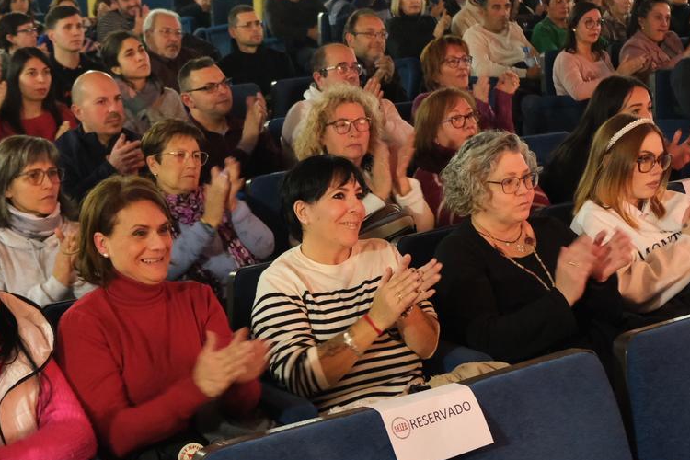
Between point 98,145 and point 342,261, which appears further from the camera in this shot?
point 98,145

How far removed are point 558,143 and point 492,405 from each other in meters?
2.45

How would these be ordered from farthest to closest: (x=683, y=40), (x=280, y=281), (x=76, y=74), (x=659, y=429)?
(x=683, y=40), (x=76, y=74), (x=280, y=281), (x=659, y=429)

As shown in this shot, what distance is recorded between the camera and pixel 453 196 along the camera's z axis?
2845 mm

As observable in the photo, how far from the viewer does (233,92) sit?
5.22m

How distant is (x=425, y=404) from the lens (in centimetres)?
185

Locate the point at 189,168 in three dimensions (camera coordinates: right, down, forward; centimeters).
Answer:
(-44, -17, 316)

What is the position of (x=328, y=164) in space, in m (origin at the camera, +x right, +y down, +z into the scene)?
(-0.04, -0.15, 2.63)

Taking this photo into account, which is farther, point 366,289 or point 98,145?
point 98,145

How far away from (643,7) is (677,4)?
5.27 feet

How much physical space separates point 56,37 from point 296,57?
7.70 ft

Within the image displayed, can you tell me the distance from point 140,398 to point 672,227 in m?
1.71

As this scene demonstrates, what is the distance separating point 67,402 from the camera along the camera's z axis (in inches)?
80.5

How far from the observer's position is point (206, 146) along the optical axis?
403cm

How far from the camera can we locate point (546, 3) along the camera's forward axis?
23.5ft

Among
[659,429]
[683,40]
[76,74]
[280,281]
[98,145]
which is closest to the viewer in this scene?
[659,429]

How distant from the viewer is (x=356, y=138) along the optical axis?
3.46 m

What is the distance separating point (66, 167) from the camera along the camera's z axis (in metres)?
3.73

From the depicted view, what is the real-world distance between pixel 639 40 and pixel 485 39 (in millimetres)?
857

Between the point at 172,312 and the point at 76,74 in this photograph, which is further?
the point at 76,74

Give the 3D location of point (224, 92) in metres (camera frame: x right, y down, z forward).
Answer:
(-0.45, -0.51, 4.11)

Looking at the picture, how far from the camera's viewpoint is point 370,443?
179 cm

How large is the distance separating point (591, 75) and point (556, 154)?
205 cm
